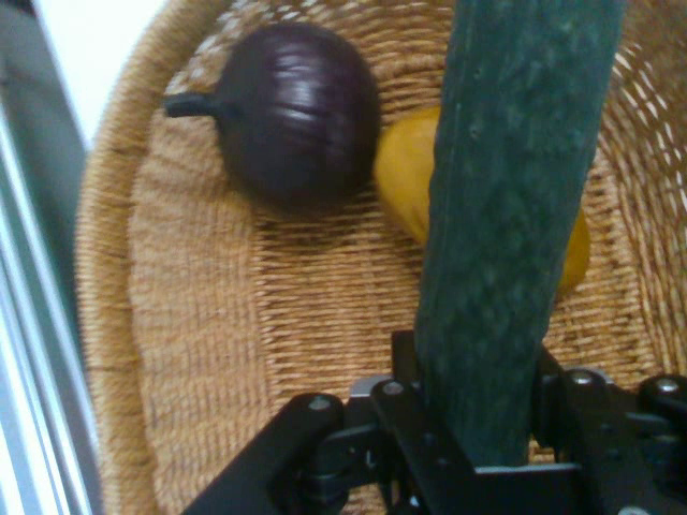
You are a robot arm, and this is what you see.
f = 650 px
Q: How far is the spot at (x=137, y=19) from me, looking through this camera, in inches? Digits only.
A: 14.3
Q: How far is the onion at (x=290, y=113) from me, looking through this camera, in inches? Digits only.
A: 9.8
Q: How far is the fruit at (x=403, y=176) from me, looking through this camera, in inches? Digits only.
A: 9.5
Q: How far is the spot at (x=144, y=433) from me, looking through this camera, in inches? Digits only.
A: 11.2
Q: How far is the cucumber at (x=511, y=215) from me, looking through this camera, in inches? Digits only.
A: 5.1
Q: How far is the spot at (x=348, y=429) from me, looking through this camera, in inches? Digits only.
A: 5.2
